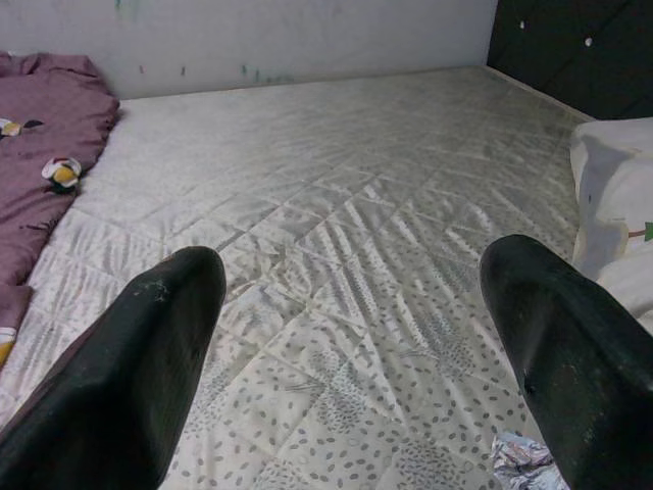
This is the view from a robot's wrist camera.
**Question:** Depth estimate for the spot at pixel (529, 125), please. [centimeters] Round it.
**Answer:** 103

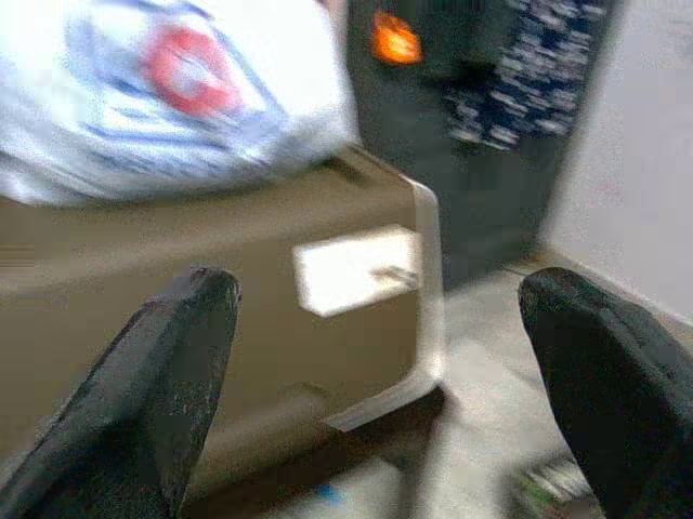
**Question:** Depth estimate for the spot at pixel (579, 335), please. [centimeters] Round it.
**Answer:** 8

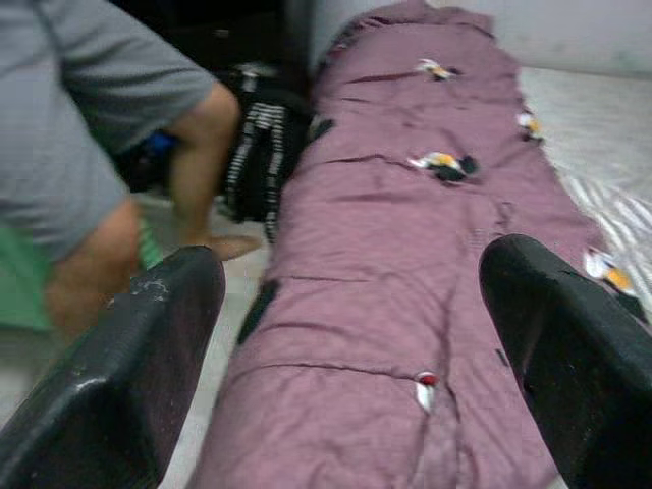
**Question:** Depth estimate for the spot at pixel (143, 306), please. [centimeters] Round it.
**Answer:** 7

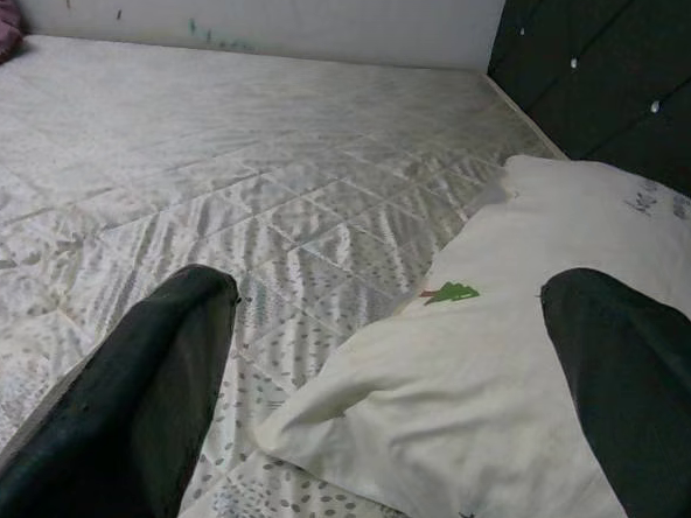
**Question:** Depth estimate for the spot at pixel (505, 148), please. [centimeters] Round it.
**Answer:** 99

